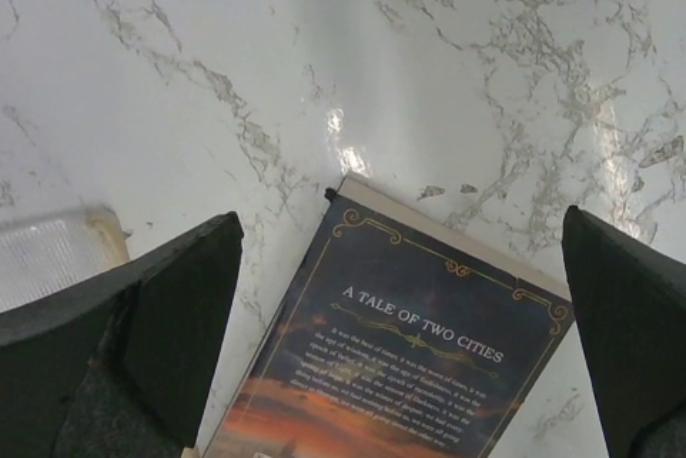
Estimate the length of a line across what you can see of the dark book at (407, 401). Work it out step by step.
True size ≈ 14.2 cm
Edges: (268, 333), (494, 444)
Apparent size = √((494 - 268)² + (444 - 333)²) = 252 px
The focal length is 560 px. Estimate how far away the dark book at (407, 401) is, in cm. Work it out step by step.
Distance from the camera = focal length × true size / apparent size = 560 × 14.2 / 252 = 31.6 cm
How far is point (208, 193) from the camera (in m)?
0.309
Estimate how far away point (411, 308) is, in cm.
29.7
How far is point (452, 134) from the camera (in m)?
0.300
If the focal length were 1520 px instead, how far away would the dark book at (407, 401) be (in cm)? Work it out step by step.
Distance from the camera = focal length × true size / apparent size = 1520 × 14.2 / 252 = 85.7 cm
